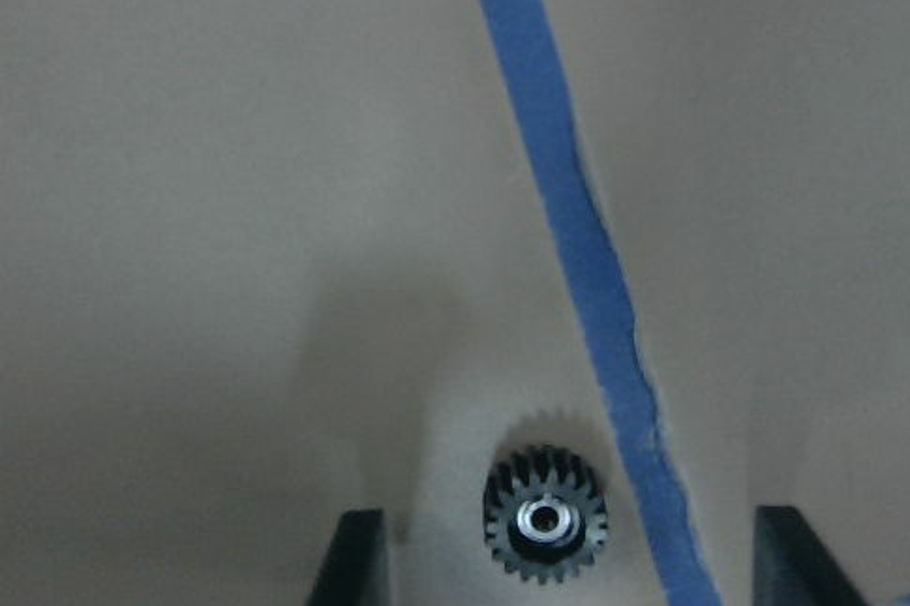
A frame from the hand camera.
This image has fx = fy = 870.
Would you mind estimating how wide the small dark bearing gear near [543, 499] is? about 2.2 cm
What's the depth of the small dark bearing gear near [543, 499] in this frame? about 15.5 cm
